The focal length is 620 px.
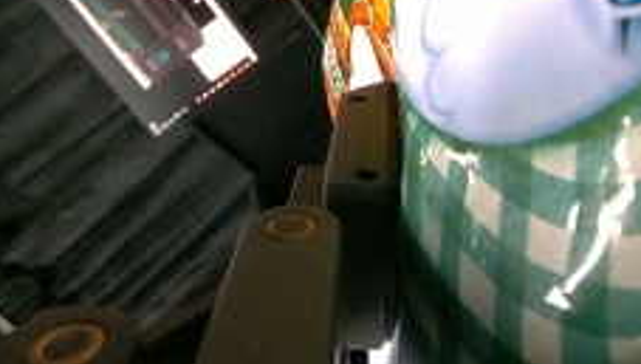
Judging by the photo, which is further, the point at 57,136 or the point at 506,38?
the point at 57,136

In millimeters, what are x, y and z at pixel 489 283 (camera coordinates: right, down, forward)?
(21, 13, 75)

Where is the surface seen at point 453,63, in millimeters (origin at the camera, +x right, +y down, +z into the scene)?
(18, -16, 80)

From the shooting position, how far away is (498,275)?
7.4 cm

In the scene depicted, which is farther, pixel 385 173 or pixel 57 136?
pixel 57 136

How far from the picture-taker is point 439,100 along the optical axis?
0.271 ft

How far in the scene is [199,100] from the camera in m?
1.771

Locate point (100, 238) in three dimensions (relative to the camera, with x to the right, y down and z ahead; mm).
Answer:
(-752, 191, 2272)

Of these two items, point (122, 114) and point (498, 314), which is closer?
point (498, 314)

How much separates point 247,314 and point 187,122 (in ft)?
5.802

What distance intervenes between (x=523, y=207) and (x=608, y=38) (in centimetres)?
2.2

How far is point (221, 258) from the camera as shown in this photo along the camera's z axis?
2.346 metres

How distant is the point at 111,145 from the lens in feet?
7.171

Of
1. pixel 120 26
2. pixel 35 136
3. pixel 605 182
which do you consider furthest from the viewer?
pixel 35 136

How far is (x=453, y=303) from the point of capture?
0.082 meters

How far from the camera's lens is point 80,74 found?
2110 millimetres

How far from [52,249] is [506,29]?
239.6 centimetres

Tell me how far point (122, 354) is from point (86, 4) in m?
1.789

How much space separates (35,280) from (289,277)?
8.004 ft

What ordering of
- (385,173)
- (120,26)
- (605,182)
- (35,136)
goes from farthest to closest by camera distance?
1. (35,136)
2. (120,26)
3. (385,173)
4. (605,182)

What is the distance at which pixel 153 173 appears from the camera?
87.84 inches

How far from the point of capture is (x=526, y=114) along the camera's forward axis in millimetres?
70

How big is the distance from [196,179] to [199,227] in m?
0.180
